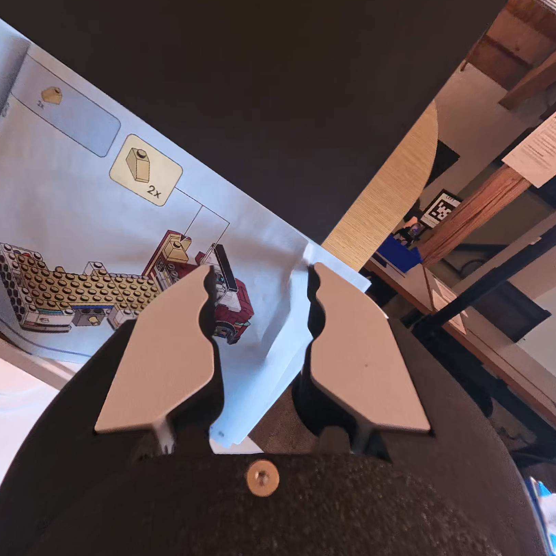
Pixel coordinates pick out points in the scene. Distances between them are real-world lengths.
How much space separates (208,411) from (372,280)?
4.522 feet

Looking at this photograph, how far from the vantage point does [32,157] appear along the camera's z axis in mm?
114

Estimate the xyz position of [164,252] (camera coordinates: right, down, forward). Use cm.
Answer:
(-5.6, -1.2, 13.1)

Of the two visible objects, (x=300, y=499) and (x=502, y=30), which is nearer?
(x=300, y=499)

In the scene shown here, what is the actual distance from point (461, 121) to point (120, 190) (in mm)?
6035

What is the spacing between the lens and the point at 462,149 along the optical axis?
4.76 metres

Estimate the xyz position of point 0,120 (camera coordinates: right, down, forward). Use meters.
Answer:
(-0.119, -0.067, 0.113)

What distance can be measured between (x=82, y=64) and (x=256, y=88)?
0.244ft

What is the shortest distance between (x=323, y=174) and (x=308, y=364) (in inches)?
3.51

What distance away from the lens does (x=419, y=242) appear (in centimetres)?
226.7

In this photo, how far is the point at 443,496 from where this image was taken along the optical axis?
0.168 ft

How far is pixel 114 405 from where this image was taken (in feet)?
0.20

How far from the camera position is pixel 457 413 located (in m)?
0.07

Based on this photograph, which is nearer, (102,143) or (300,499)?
(300,499)

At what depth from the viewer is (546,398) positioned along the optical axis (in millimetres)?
1317

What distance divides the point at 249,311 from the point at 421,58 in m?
0.13

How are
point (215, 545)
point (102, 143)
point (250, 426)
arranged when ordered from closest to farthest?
1. point (215, 545)
2. point (102, 143)
3. point (250, 426)

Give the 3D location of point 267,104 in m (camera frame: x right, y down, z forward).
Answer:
(-0.005, -0.072, 0.117)

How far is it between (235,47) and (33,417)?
1.068 ft

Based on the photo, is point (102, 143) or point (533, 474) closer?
point (102, 143)

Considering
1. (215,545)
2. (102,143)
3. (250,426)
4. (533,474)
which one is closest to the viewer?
(215,545)

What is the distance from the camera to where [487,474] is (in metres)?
0.06

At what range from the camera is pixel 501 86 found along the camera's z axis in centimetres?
462.7
